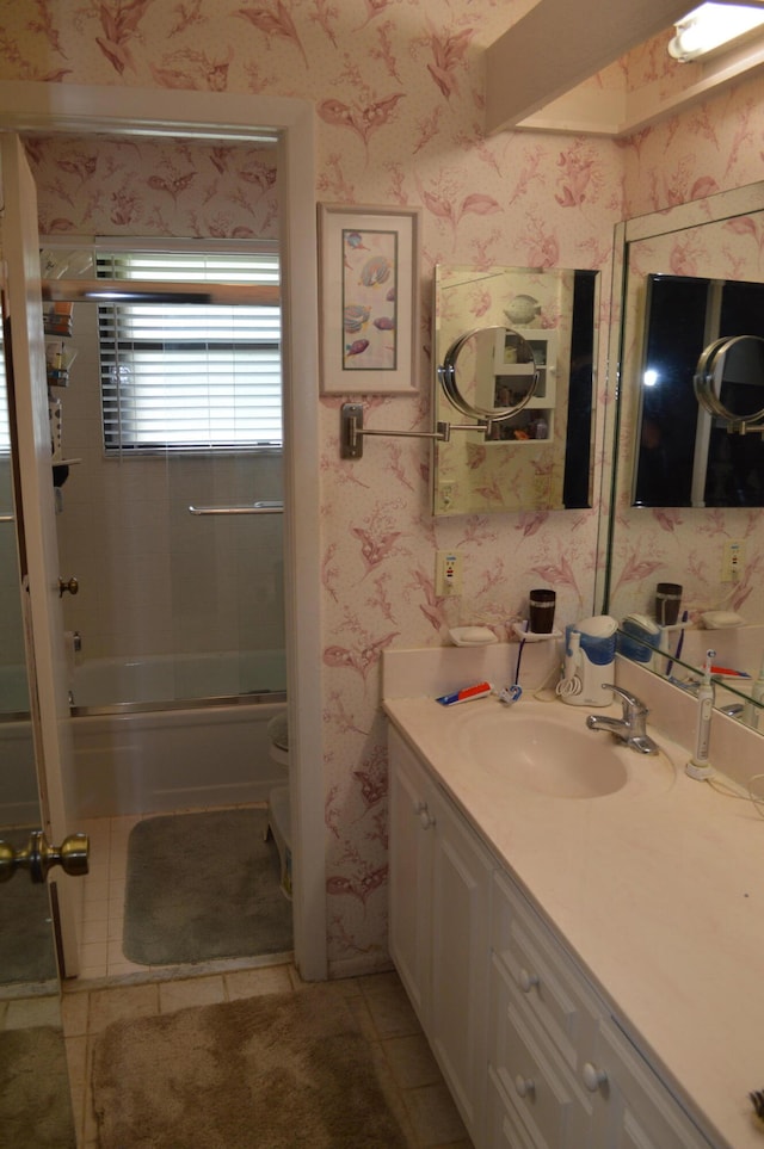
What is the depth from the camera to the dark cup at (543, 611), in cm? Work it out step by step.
Opposite edges: (543, 588), (540, 635)
Actual size across the line of sight ≈ 11.6 cm
Size in pixels = √((543 − 540)² + (635 − 588)²) = 47 px
Focal length ≈ 920 px
Distance from the camera = focal length × actual size / size in pixels = 920 × 11.6 / 47 = 227.1 cm
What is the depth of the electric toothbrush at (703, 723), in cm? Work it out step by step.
Opposite edges: (707, 650), (702, 781)
Actual size across the line of sight ≈ 25.2 cm
Size in pixels = √((707 − 702)² + (781 − 650)²) = 131 px
Distance from the camera = focal length × actual size / size in pixels = 920 × 25.2 / 131 = 177.0 cm
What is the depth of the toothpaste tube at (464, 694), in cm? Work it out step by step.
Opposite edges: (437, 703), (491, 687)
Actual size across the line of sight ≈ 13.8 cm
Size in pixels = √((491 − 437)² + (703 − 687)²) = 56 px
Distance from the camera = focal length × actual size / size in pixels = 920 × 13.8 / 56 = 226.7 cm
